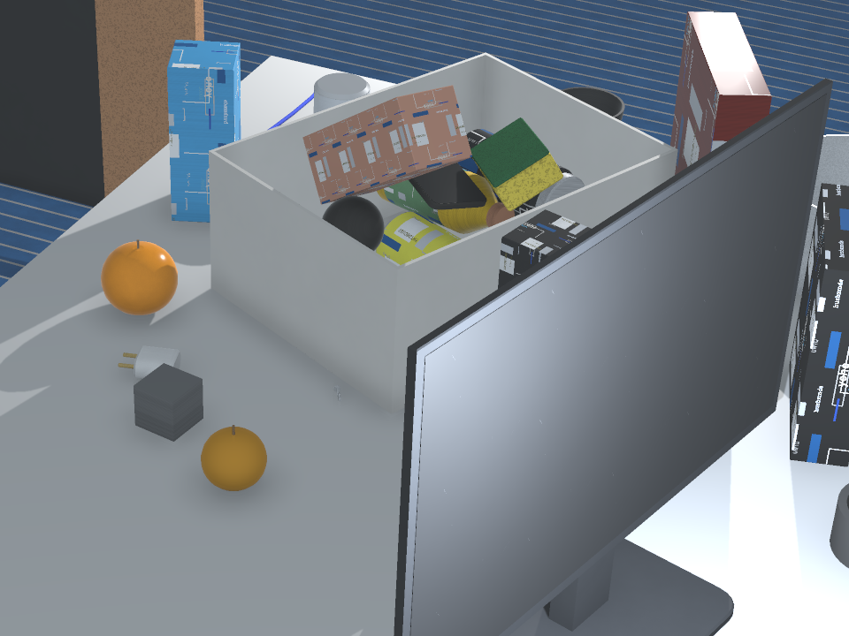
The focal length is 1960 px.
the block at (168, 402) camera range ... 188 cm.
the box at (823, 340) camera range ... 184 cm.
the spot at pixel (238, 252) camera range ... 207 cm.
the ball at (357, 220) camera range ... 202 cm.
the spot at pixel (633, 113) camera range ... 439 cm.
